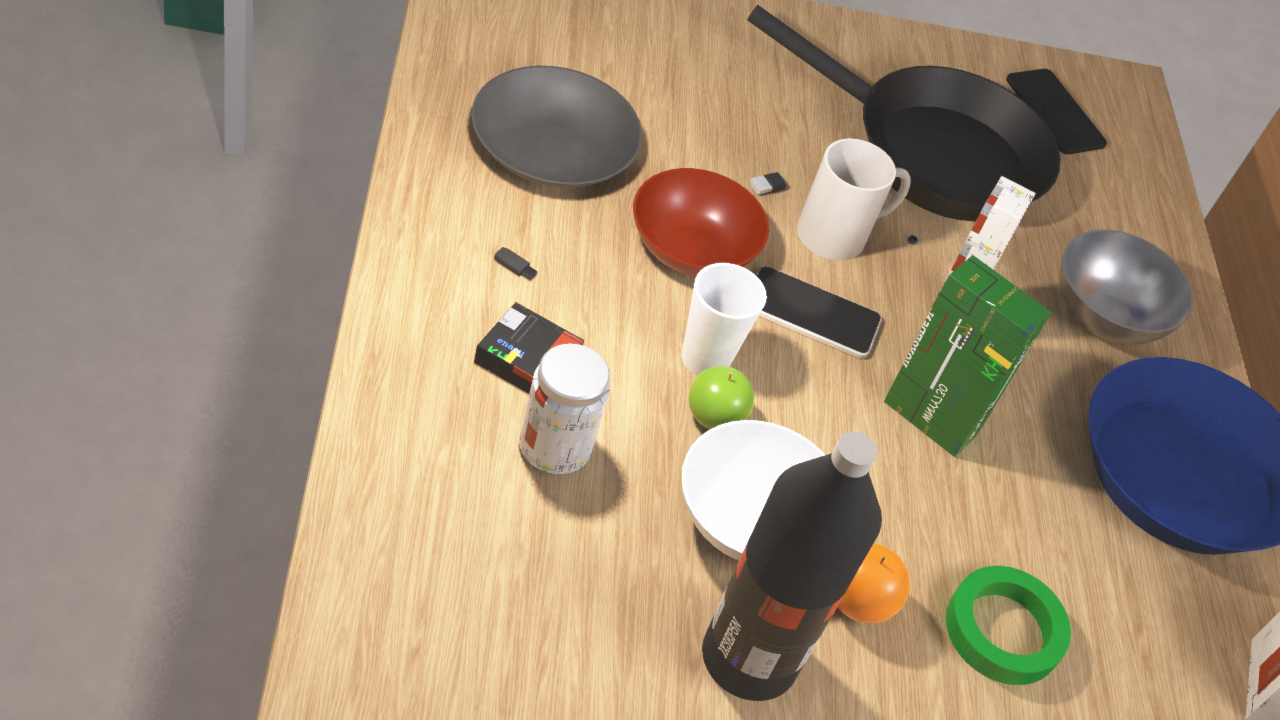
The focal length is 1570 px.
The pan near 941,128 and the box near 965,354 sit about 0.49 m from each other.
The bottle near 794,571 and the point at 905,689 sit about 0.26 m from each other.
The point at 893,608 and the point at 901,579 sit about 0.03 m from each other.
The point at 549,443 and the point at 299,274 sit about 1.42 m from each other.
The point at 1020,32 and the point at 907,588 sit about 2.50 m from each other.
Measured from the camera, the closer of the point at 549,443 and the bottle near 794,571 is the bottle near 794,571.
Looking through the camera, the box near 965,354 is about 1.49 m away.
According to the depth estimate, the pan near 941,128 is 1.89 m from the camera.
